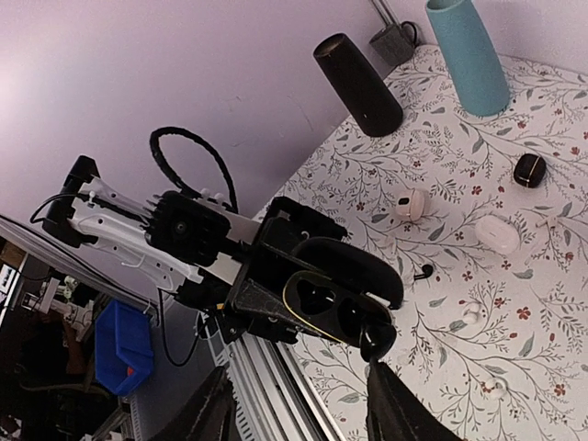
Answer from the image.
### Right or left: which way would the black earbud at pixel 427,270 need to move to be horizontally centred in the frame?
Left.

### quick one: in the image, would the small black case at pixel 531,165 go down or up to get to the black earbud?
Down.

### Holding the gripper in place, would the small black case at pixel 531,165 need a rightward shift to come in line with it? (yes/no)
No.

